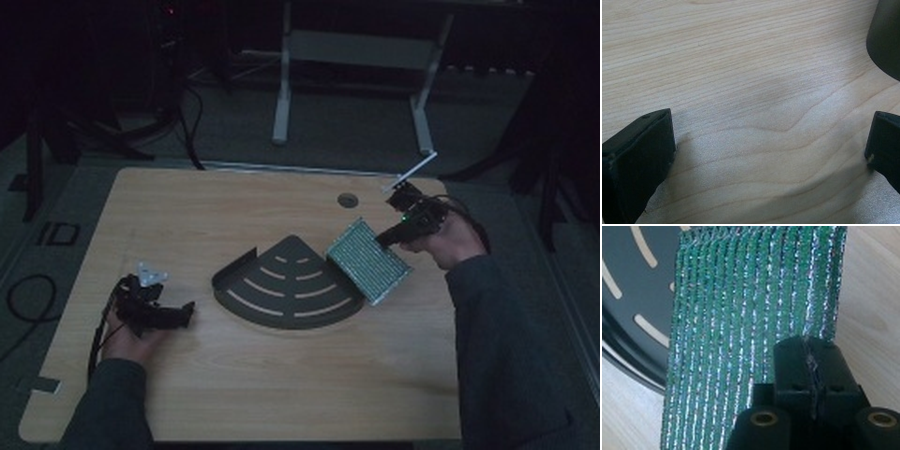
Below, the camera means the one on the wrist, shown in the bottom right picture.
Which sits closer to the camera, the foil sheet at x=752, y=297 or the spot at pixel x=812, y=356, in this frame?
the spot at pixel x=812, y=356

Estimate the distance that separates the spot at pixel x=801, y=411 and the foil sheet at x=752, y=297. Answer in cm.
6.8 cm

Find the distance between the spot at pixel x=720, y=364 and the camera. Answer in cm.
15.0 cm

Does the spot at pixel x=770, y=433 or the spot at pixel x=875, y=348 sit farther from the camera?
the spot at pixel x=875, y=348

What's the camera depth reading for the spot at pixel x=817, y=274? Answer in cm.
11.5 cm

